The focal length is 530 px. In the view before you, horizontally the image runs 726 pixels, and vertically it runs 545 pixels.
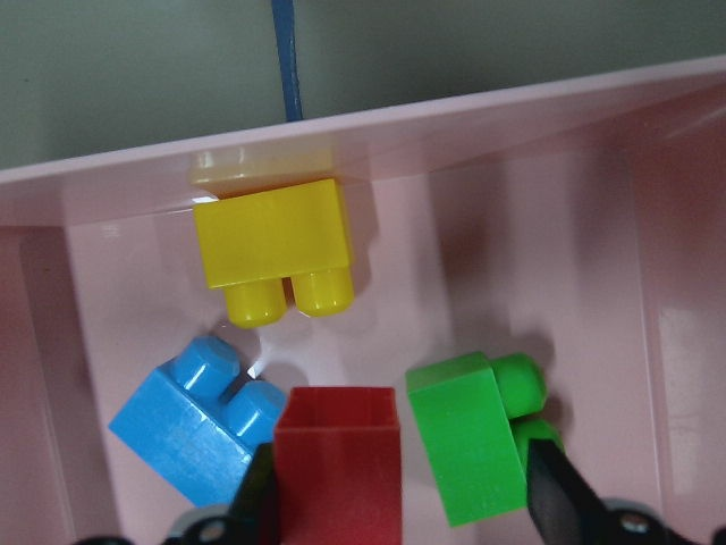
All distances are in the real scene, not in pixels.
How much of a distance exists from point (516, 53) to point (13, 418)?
0.981 ft

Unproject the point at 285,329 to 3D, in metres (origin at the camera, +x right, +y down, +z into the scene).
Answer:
(-0.040, 0.028, 0.262)

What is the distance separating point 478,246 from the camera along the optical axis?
25.1 cm

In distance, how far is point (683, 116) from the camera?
18.8 cm

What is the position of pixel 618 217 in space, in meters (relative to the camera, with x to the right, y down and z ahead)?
(0.118, -0.026, 0.245)

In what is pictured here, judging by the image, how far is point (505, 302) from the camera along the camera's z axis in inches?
9.94

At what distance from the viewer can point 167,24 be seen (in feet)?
0.837

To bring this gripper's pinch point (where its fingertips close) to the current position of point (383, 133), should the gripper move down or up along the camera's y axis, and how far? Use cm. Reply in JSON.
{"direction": "up", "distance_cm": 10.0}

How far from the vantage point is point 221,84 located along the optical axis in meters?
0.256

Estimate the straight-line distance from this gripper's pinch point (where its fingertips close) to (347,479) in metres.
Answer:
0.022

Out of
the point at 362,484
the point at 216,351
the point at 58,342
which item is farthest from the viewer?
the point at 58,342

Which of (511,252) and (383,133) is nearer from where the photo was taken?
(383,133)

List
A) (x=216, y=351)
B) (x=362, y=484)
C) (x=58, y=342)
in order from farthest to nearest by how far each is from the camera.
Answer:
(x=58, y=342)
(x=216, y=351)
(x=362, y=484)

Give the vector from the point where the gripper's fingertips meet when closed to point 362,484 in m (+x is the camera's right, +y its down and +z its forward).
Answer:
(-0.013, 0.001, -0.014)

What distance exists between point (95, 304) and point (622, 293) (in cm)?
25.9

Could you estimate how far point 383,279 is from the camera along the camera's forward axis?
0.256 metres

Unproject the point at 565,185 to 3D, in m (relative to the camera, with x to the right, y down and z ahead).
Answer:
(0.093, -0.040, 0.246)

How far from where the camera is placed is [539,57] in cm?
24.3

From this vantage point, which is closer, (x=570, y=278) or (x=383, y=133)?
(x=383, y=133)

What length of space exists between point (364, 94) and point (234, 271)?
0.104 metres

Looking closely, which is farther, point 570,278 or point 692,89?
point 570,278

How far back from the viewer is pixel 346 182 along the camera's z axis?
246mm

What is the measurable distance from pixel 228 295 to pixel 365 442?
115mm

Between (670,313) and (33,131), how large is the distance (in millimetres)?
316

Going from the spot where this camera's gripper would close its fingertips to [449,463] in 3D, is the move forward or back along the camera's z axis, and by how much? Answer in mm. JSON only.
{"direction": "forward", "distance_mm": 66}

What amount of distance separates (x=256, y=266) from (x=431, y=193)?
8.9 cm

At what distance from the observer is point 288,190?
8.78 inches
